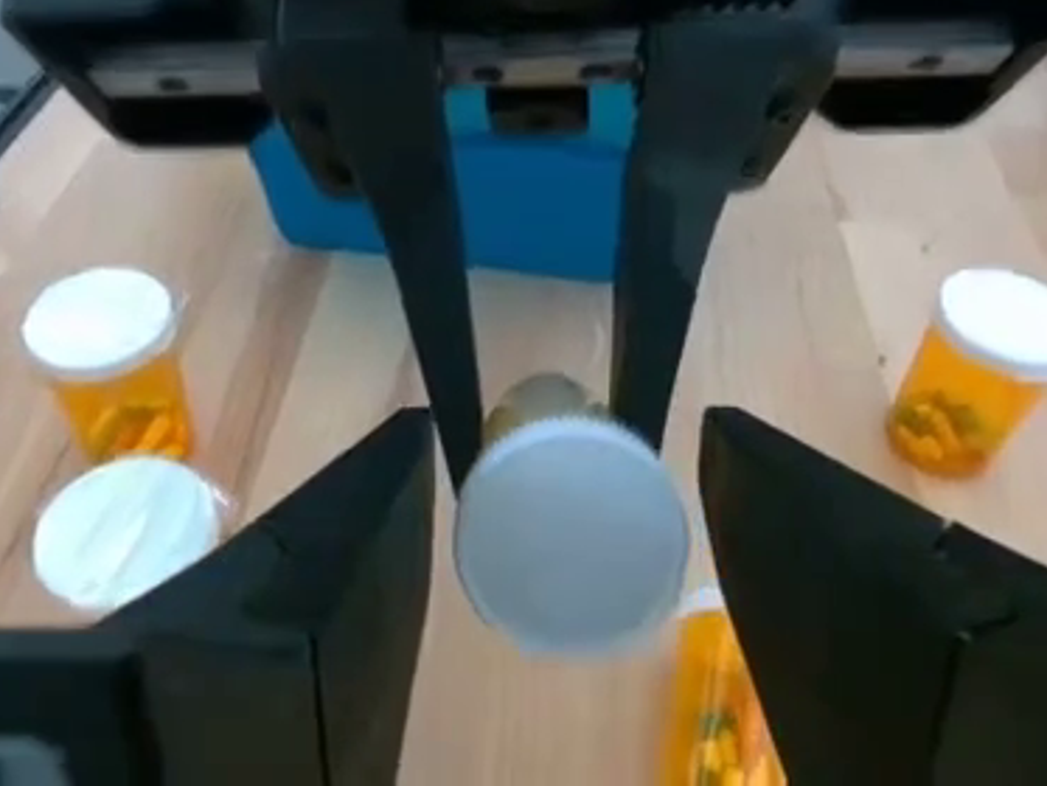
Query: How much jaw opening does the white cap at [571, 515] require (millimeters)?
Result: Around 26 mm.
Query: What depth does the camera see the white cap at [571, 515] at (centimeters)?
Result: Around 10.1 cm.
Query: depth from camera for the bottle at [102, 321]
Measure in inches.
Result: Around 11.2 in.
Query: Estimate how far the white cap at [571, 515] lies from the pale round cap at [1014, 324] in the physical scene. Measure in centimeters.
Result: Around 25.1 cm.
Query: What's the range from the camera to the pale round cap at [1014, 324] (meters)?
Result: Around 0.292 m.
